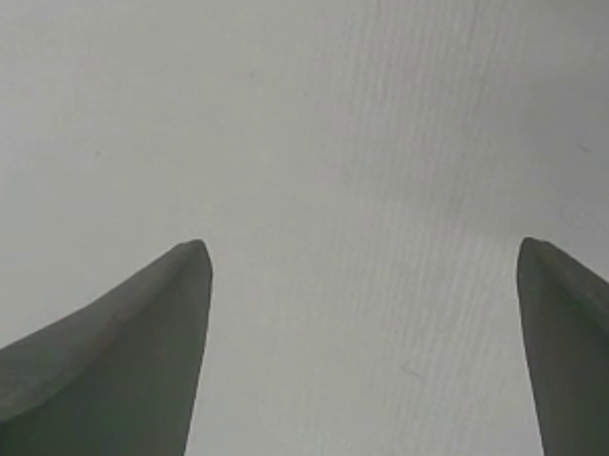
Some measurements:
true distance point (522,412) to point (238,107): 155mm
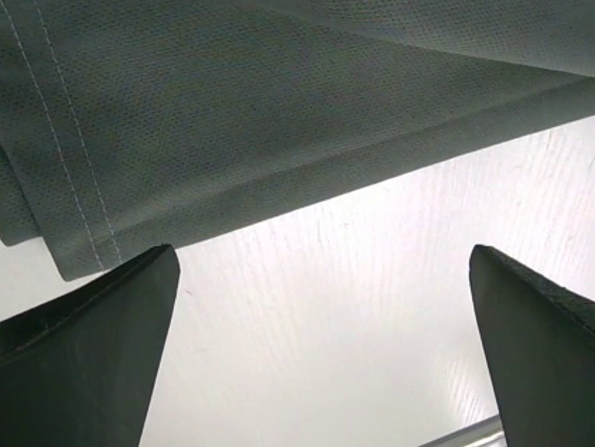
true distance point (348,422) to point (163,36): 287mm
